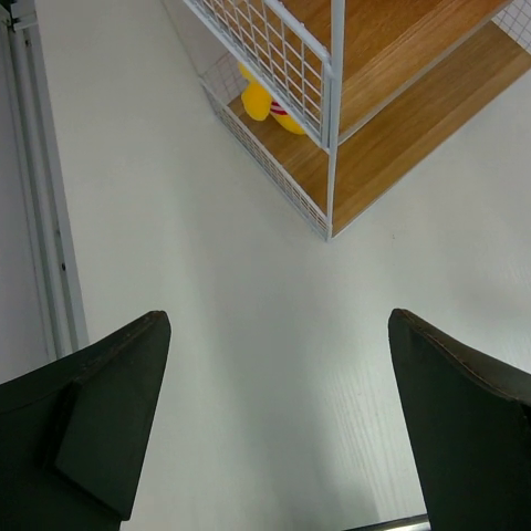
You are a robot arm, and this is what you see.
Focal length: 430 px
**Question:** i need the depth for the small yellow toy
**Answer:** 39.9 cm.

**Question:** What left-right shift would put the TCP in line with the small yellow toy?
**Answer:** Left 1.9 cm.

